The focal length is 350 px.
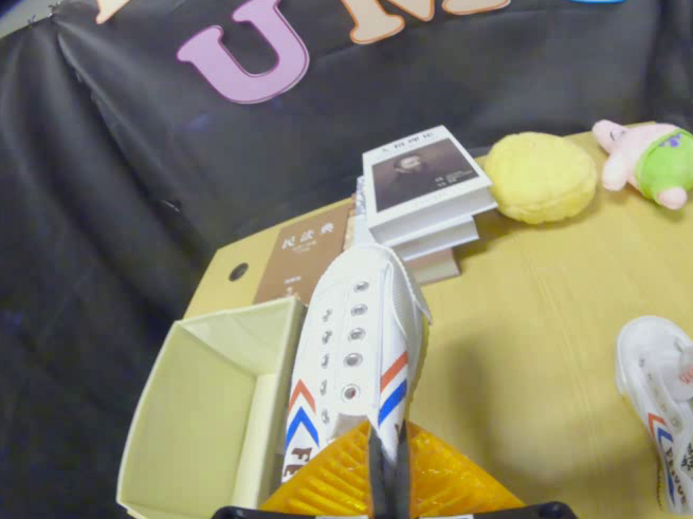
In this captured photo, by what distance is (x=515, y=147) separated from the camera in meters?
0.444

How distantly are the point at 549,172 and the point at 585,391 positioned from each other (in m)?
0.315

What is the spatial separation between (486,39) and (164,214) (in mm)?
958

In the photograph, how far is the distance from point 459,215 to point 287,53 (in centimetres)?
58.4

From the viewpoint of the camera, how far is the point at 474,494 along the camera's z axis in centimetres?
7.5

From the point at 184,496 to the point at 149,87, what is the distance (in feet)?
3.206

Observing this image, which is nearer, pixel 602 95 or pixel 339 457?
pixel 339 457

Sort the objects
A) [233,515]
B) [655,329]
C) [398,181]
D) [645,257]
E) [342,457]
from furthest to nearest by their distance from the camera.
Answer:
[398,181], [645,257], [655,329], [342,457], [233,515]

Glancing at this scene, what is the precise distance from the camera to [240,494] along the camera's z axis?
322 mm

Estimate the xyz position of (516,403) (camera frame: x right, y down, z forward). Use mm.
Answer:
(168, 164, 288)

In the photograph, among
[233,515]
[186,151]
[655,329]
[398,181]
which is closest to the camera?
[233,515]

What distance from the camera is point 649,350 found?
0.223m

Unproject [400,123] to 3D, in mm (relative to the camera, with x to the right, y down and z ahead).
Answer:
(113, -361, 734)

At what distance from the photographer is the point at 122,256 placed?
0.820 m

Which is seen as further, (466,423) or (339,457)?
(466,423)

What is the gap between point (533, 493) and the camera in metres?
0.210

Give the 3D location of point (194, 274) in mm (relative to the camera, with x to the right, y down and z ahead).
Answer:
(-462, 42, 981)

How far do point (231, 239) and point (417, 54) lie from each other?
2.565ft

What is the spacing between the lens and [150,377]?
0.325 metres

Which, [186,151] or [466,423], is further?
[186,151]

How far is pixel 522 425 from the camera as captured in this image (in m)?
0.268

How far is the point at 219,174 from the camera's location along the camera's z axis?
0.881 m

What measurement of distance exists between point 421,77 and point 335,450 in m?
0.770
